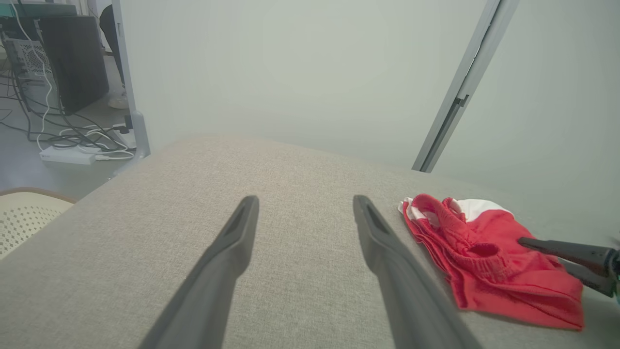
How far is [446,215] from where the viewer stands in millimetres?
267

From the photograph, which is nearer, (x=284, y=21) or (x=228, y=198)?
(x=228, y=198)

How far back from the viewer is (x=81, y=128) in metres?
1.211

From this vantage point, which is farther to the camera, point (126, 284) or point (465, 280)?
point (465, 280)

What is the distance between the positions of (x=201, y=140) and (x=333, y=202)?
11.03 inches

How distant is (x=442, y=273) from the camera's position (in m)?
0.249

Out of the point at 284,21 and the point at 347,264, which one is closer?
the point at 347,264

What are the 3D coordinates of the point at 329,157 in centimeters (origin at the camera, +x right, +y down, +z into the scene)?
(4.1, -1.9, 45.3)

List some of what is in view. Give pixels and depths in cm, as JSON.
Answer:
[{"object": "garment", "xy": [489, 261], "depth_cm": 22.2}]

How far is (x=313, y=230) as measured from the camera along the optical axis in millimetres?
274

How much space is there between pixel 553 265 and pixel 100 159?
1.463 metres

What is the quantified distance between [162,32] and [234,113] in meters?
0.295

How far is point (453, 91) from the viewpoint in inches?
25.65

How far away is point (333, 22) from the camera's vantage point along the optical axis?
23.79 inches

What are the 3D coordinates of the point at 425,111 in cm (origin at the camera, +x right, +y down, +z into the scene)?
(33.5, -16.0, 68.1)

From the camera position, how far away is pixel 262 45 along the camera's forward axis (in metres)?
0.654

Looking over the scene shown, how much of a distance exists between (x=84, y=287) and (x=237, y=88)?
2.073 ft

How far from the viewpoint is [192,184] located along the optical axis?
12.76 inches
